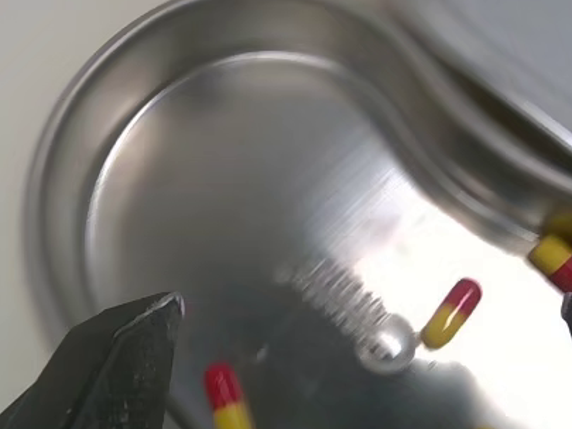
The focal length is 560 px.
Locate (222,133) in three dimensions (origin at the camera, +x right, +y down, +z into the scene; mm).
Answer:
(-19, -24, 173)

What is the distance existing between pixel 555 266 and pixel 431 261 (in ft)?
0.107

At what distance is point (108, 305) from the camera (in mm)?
151

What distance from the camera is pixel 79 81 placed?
0.162 meters

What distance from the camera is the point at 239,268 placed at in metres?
0.158

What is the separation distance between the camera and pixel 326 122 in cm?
17.4

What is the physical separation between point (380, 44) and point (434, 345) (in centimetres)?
8.4

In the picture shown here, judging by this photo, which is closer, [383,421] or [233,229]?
[383,421]

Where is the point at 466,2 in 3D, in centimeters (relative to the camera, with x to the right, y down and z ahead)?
(5.9, -6.9, 18.2)

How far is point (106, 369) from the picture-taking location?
0.069 meters

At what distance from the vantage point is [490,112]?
143mm

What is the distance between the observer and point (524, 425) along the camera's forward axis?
130mm

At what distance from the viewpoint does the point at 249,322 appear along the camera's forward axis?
152 mm

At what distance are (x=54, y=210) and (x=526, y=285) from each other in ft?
0.427

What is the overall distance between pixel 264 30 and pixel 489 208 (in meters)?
0.085

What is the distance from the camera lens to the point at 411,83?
0.503 feet

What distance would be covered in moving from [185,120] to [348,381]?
91 millimetres

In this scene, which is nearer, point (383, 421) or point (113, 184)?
point (383, 421)

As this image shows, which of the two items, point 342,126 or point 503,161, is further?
point 342,126

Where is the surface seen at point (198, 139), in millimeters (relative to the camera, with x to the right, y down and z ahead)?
(-26, -22, 172)
